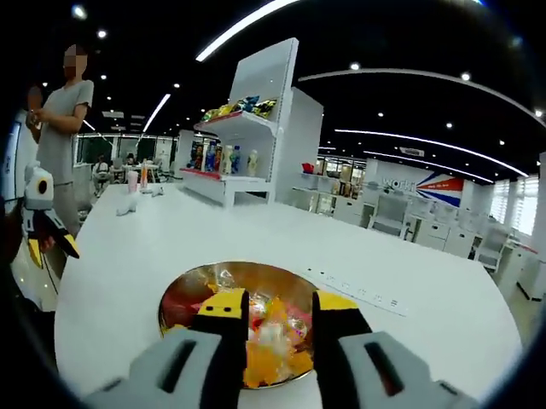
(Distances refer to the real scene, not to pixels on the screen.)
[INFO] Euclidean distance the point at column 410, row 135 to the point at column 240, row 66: 4484 mm
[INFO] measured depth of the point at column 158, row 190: 1049 mm
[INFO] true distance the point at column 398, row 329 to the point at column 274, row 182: 1081 mm
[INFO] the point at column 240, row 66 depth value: 1353 mm
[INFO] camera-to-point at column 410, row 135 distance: 3601 mm
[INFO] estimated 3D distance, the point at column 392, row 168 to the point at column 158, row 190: 8025 mm
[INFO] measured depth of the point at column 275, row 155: 1142 mm
